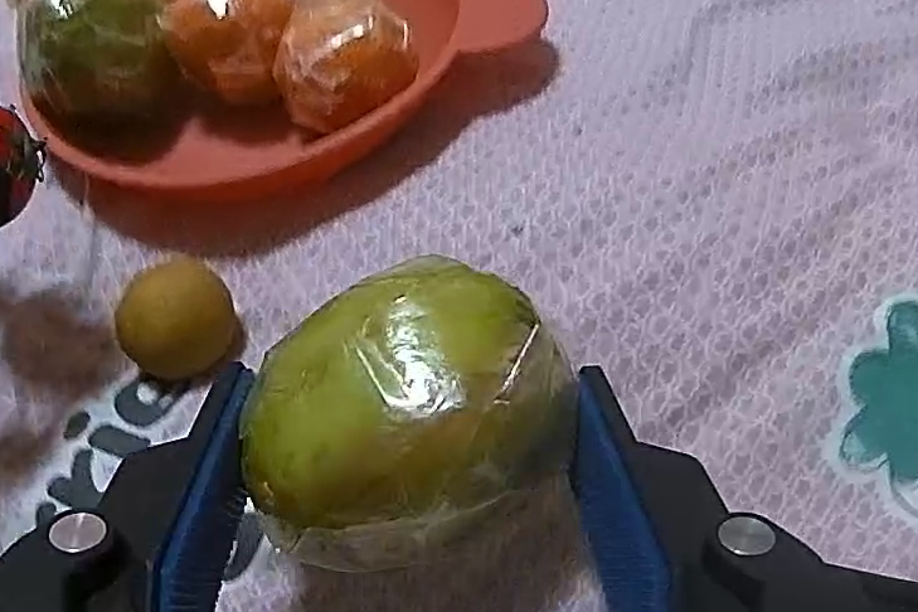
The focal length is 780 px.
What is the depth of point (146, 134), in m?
0.220
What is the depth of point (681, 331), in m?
0.143
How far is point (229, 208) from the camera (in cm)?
19.1
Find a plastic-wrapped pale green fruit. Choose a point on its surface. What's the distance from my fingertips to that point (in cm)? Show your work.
Where the fingertips would meet: at (415, 407), depth ≈ 12.9 cm
Plastic-wrapped pale green fruit: at (416, 407), depth ≈ 9.3 cm
Forward = object depth - fingertip depth = 9.3 - 12.9 = -3.6 cm
Right of the fingertips ≈ 0.0 cm
Down from the fingertips ≈ -1.0 cm
Distance = sqrt(forward^2 + right^2 + down^2) = sqrt((-3.6)^2 + 0.0^2 + (-1.0)^2) = 3.7 cm
